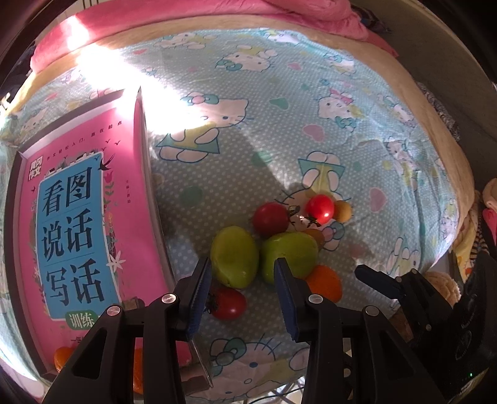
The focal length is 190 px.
Operator: Which is closest to the camera between the green fruit at <233, 250> and the Hello Kitty sheet at <256, 117>?
Robot: The green fruit
Operator: What width must the gripper clear to close on the green fruit at <233, 250>, in centimeters?
Robot: Roughly 3.6 cm
Operator: Find the distance between the Hello Kitty sheet at <256, 117> and the green fruit at <233, 250>. Give it in centimeters.
Robot: Roughly 16.5 cm
